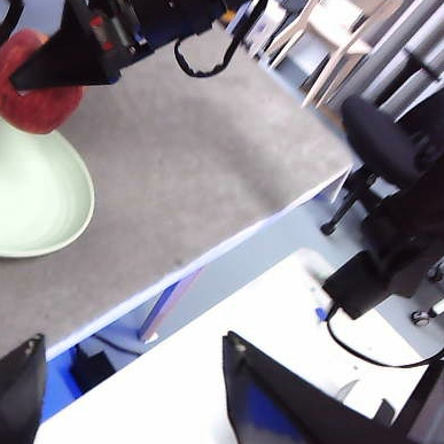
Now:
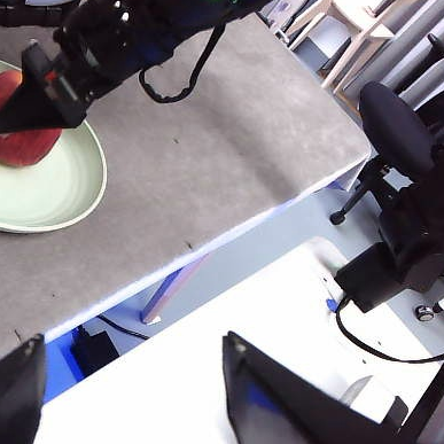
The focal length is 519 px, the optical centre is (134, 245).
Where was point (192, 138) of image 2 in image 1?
[176, 159]
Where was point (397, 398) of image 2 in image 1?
[384, 401]
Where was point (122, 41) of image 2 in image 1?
moved
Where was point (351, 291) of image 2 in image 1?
[340, 300]
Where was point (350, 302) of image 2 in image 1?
[339, 310]
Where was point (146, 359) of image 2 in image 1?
[143, 372]
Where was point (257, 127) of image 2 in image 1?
[239, 146]
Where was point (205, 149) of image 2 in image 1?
[190, 169]
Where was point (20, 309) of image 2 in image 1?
[15, 332]
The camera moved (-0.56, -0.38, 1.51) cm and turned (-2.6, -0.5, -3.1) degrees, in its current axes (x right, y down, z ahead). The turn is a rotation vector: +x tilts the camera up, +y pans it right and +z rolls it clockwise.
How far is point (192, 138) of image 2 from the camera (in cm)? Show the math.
In image 1: (176, 159)
Lens distortion: small
With the camera's turn undone = (176, 159) rotated by (2.6, 0.5, 3.1) degrees = (186, 137)
Parallax in x = 186 − 192 = -6 px, too small to triangulate
Depth ≈ 65.4 cm
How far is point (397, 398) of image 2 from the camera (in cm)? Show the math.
In image 1: (384, 401)
Lens distortion: small
With the camera's turn undone = (384, 401) rotated by (2.6, 0.5, 3.1) degrees = (378, 389)
Parallax in x = 378 − 397 = -19 px
Pixels from centre = 378 − 134 = 244 px
Depth = (focal length × move right − pixels from centre × move ahead) / parallax = (519 × (-0.56) − 244 × 1.51) / (-19) = (-290.64 − 368.44) / (-19) = -659.08 / (-19) = 34.7 cm
